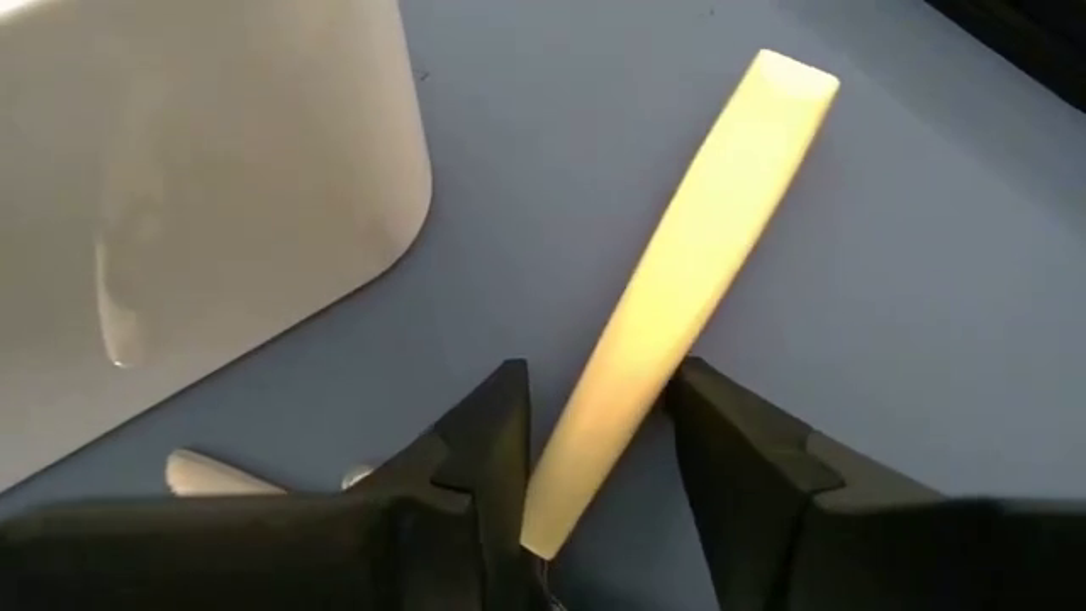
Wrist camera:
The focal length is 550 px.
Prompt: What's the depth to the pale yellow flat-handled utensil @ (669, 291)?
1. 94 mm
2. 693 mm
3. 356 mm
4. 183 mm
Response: 1.

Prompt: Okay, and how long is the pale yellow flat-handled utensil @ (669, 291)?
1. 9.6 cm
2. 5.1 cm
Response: 1.

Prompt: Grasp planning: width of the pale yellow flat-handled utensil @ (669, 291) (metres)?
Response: 0.015 m

